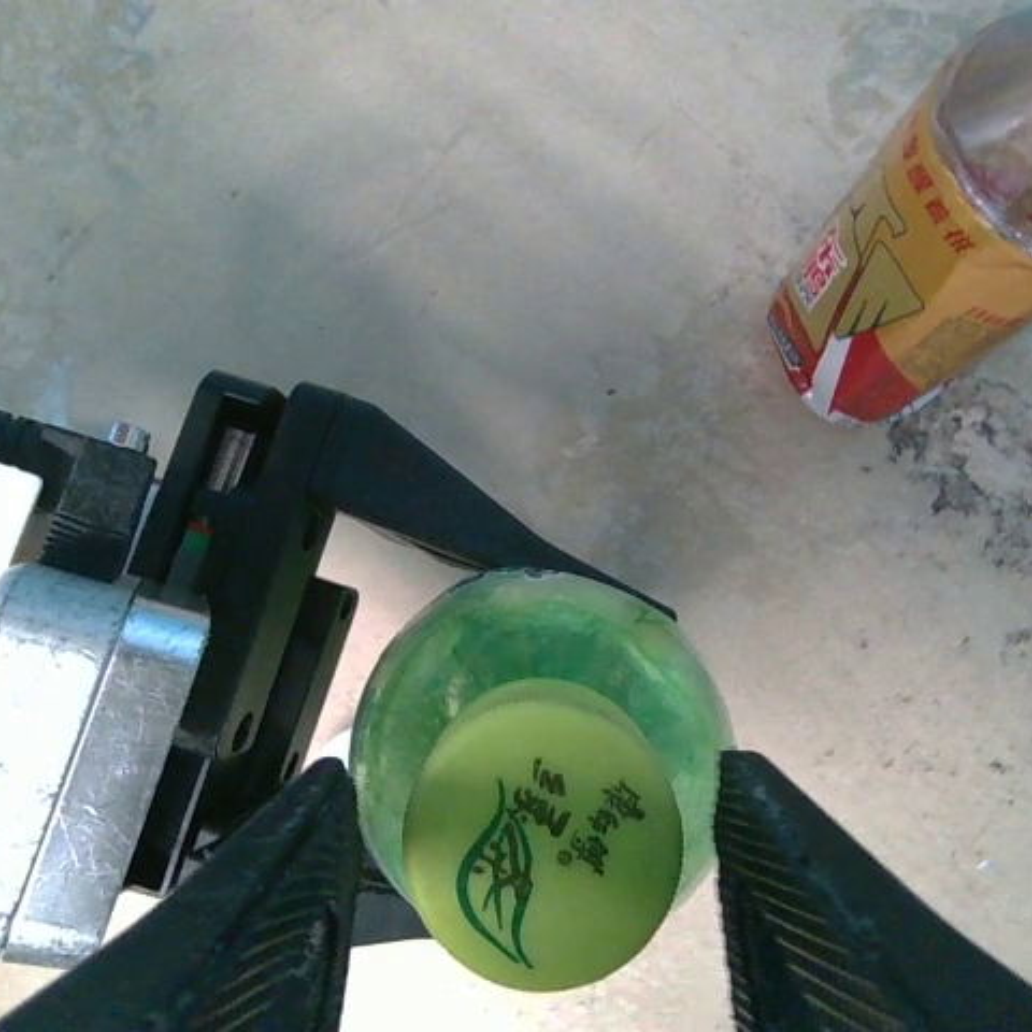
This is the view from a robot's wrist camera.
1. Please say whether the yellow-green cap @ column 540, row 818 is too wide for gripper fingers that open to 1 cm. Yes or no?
Yes
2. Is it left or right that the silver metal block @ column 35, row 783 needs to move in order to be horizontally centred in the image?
right
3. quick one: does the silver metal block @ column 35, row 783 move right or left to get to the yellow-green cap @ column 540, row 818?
right
